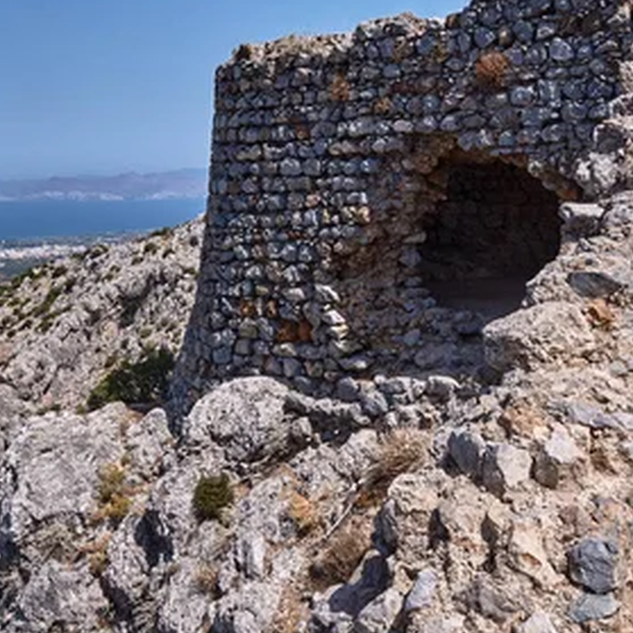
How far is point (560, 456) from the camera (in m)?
4.094
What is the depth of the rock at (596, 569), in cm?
368.9
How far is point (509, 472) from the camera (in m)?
4.129
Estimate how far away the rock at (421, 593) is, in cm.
382.4
